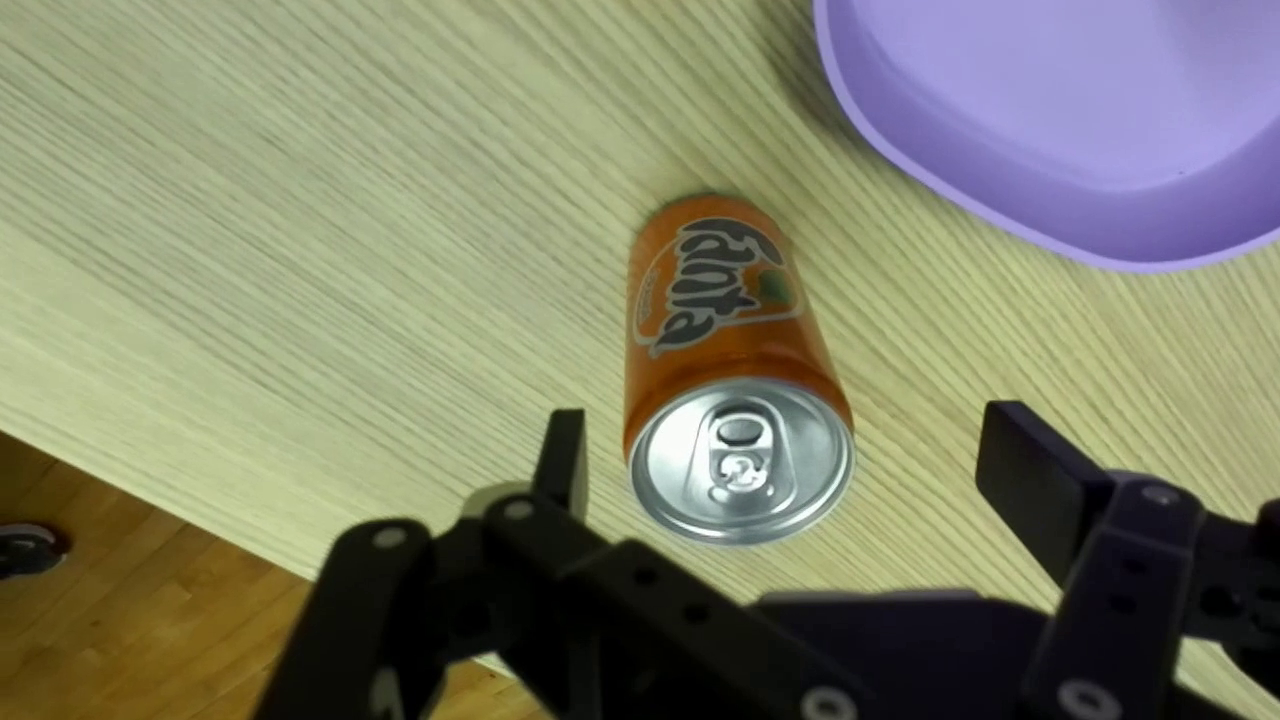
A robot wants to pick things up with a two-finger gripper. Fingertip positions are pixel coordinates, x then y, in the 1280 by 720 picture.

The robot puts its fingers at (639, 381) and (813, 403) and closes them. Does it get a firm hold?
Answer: No

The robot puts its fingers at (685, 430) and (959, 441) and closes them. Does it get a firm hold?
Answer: No

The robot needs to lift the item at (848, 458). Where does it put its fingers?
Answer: [[588, 411], [875, 366]]

